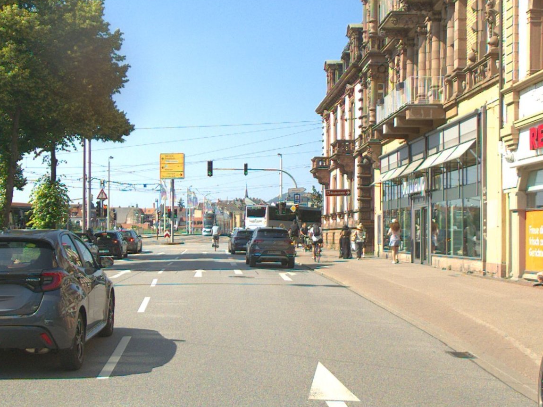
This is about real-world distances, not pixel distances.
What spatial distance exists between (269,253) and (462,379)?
847 inches

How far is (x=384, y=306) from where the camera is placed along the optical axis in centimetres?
1529

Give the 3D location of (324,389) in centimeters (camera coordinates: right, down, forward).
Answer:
(51, 170, 731)

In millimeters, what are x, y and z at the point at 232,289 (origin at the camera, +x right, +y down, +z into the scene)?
(-935, 1978, 18216)

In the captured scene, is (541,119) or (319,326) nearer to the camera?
(319,326)

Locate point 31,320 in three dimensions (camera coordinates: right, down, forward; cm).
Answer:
(-229, 107, 715)

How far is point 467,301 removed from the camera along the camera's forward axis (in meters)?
15.7

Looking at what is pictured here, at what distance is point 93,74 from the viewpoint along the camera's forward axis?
99.2ft

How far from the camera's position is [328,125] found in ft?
187

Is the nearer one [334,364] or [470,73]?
[334,364]

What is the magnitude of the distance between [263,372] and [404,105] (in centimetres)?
2640

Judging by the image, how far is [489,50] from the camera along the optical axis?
23382 millimetres

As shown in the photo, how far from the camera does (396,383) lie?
7820 mm

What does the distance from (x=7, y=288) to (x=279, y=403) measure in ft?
9.28

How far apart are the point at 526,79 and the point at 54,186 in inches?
1040

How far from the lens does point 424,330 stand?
11.8 m

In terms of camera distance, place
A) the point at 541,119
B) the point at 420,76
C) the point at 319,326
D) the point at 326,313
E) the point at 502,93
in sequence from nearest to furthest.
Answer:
1. the point at 319,326
2. the point at 326,313
3. the point at 541,119
4. the point at 502,93
5. the point at 420,76

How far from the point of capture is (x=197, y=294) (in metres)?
16.9

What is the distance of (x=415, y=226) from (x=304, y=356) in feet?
73.4

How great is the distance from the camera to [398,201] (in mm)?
33521

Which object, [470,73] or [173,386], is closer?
[173,386]

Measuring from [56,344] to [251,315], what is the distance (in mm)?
6231

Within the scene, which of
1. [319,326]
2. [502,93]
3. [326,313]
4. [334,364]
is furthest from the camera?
[502,93]
